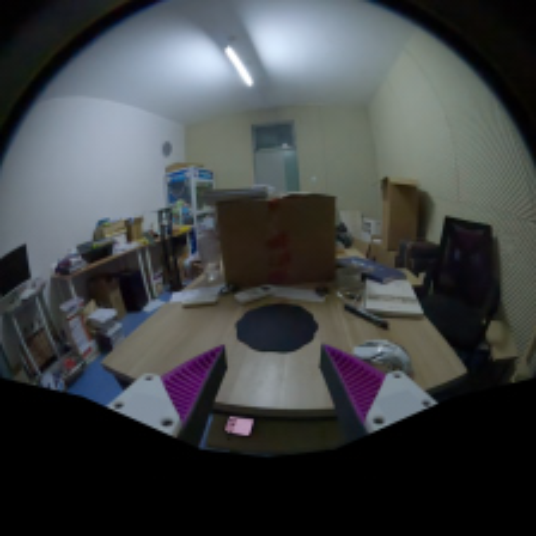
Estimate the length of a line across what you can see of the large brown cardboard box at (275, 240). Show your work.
True size ≈ 39.8 cm
Edges: (221, 243), (334, 237)
Size in the image = √((334 − 221)² + (243 − 237)²) = 113 px
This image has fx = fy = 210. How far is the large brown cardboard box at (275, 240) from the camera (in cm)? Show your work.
Distance from the camera = focal length × true size / size in the image = 210 × 39.8 / 113 = 74.0 cm
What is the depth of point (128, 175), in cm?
243.3
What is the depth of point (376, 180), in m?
3.378
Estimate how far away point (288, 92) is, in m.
2.679
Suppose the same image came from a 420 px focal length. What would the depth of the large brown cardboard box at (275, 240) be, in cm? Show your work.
Distance from the camera = focal length × true size / size in the image = 420 × 39.8 / 113 = 147.9 cm
